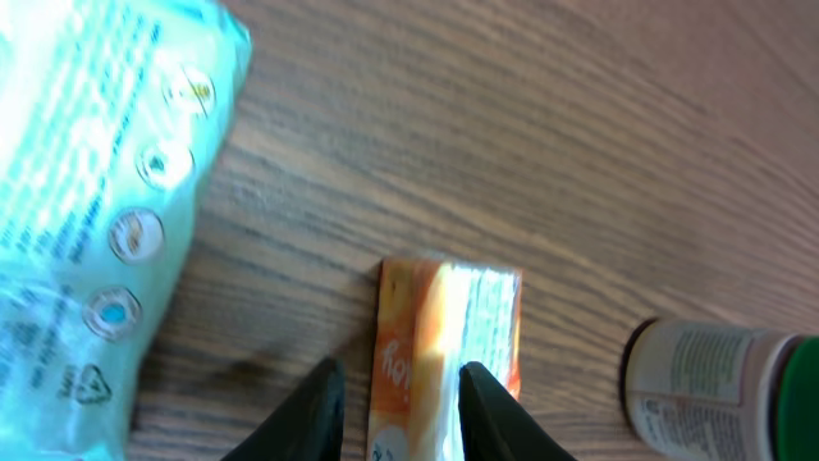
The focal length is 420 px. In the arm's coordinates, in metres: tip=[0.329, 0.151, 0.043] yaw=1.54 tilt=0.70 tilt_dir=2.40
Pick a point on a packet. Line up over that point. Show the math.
Packet: pixel (123, 69)
Spot straight below the gripper: (400, 378)
Error right in the image ~ -0.060 m
Error up in the image ~ 0.072 m
Image right, in the arm's axes = (cos(yaw), sin(yaw)) = (cos(1.54), sin(1.54)) = (0.031, 1.000)
Image up, in the arm's axes = (-sin(yaw), cos(yaw)) = (-1.000, 0.031)
Move = error right * image right + error up * image up = -0.060 * (0.031, 1.000) + 0.072 * (-1.000, 0.031) = (-0.074, -0.058) m
Goal = tip + move = (0.329, 0.151) + (-0.074, -0.058) = (0.255, 0.093) m
Length of the move = sqrt((-0.074)**2 + (-0.058)**2) = 0.094 m
Lined up to begin with (within 0.02 m)? 0.094 >= 0.02, so no
